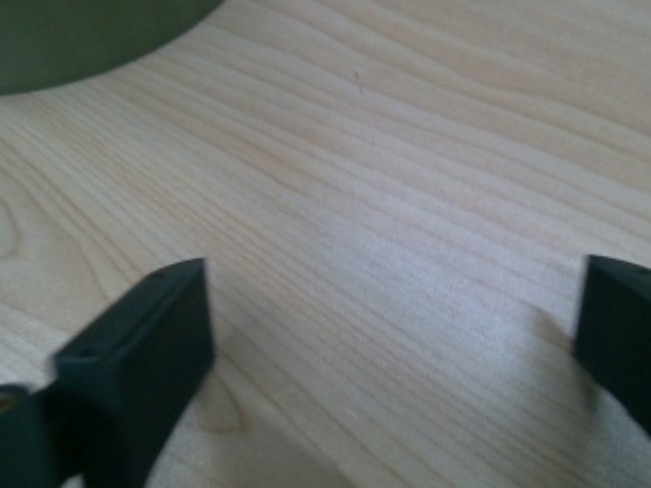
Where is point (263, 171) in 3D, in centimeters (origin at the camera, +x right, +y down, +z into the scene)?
(-1.7, -2.0, 12.5)

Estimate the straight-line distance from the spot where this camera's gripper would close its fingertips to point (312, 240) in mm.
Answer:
21

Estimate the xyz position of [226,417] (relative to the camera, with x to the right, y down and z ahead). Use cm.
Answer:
(-2.0, 3.6, 9.3)

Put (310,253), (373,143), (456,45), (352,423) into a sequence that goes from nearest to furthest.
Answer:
(352,423)
(310,253)
(373,143)
(456,45)

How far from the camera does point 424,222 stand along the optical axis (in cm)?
11.3

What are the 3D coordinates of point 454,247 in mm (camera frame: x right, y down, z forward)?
(33, 1, 109)

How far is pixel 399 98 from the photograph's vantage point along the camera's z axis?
0.141 m

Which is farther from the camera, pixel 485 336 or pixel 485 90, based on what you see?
pixel 485 90

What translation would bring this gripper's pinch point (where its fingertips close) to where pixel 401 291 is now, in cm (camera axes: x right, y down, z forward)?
(0.2, 0.5, -0.7)

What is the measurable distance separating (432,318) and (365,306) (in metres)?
0.016

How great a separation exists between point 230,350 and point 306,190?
46mm

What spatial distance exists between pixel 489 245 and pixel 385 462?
5.7 centimetres

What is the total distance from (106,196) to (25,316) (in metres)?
0.036

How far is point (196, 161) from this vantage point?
12.9cm

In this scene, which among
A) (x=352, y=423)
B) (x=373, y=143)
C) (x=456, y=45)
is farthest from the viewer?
(x=456, y=45)

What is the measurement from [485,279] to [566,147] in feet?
0.177

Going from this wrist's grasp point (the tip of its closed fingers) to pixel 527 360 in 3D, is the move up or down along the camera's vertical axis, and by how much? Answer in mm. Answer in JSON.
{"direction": "down", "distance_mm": 19}

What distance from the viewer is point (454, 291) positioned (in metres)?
0.104

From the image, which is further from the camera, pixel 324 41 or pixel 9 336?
pixel 324 41

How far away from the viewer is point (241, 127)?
136 mm

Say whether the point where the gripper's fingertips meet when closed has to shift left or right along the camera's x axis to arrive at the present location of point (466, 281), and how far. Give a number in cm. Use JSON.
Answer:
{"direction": "right", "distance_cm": 1.8}

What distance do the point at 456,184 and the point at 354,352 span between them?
0.054m

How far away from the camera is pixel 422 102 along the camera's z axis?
0.456ft

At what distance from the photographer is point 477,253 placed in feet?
0.355

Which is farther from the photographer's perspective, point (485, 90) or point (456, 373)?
point (485, 90)

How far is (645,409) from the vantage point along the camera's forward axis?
66 millimetres

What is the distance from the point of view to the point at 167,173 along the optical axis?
0.416ft
